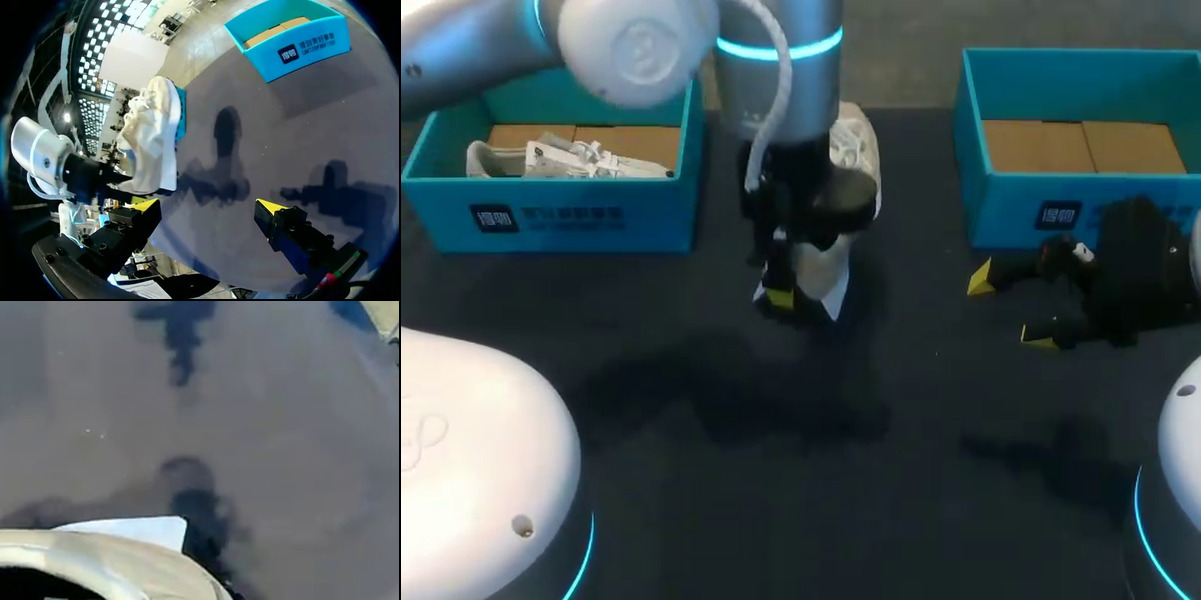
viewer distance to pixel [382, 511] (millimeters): 335
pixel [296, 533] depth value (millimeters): 327
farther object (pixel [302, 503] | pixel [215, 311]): pixel [215, 311]
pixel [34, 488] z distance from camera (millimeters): 335
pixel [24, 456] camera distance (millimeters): 343
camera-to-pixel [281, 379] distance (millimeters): 371
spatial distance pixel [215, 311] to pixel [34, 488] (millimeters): 335
